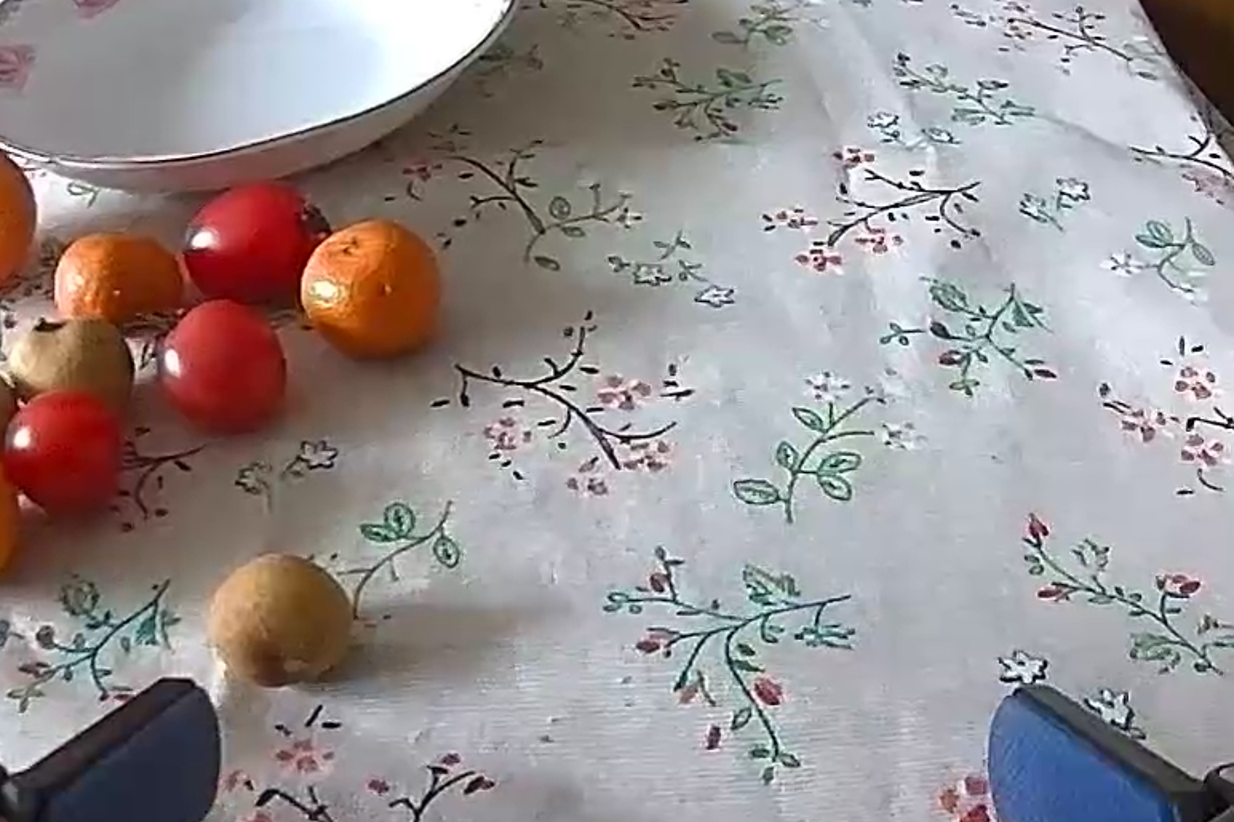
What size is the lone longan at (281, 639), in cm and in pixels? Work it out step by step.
True size ~ 2.5 cm
Endpoints: (281, 554), (281, 686)
Size in pixels = 686 - 554 = 132 px
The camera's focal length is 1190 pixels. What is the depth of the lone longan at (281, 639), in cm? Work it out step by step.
Distance = focal length * true size / size in pixels = 1190 * 2.5 / 132 = 22.5 cm
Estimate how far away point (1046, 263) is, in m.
0.30
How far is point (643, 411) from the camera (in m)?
0.27
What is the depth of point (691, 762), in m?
0.20
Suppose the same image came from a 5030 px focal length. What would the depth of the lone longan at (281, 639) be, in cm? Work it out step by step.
Distance = focal length * true size / size in pixels = 5030 * 2.5 / 132 = 95.3 cm
